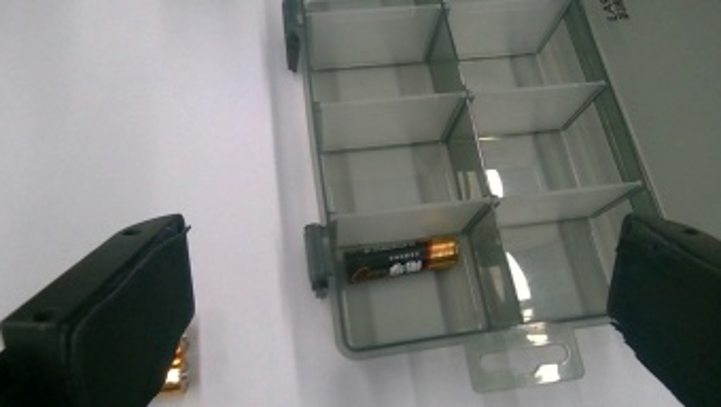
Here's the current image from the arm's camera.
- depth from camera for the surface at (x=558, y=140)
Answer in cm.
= 23.7
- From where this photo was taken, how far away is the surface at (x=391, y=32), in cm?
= 22.4
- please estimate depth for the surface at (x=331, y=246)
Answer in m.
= 0.171
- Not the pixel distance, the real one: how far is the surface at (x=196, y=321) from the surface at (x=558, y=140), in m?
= 0.195
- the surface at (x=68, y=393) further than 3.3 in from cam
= no
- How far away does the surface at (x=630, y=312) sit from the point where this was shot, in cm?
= 8.4
